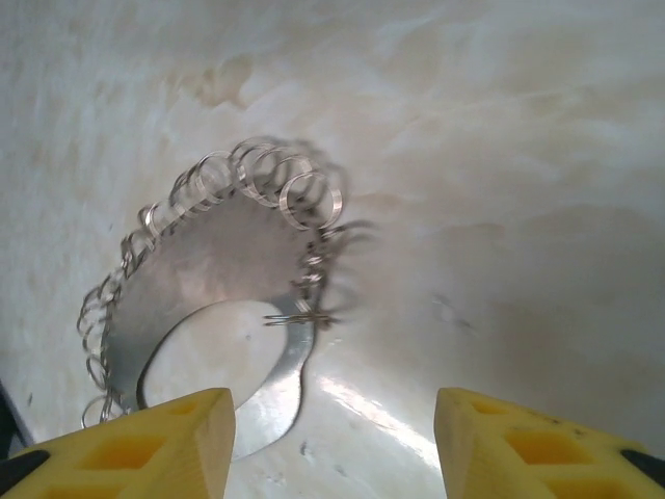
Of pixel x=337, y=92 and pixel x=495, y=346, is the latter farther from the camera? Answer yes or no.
no
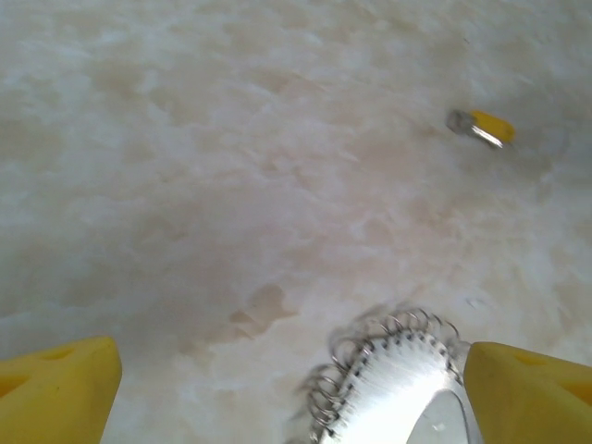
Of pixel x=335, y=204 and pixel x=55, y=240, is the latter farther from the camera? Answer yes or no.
no
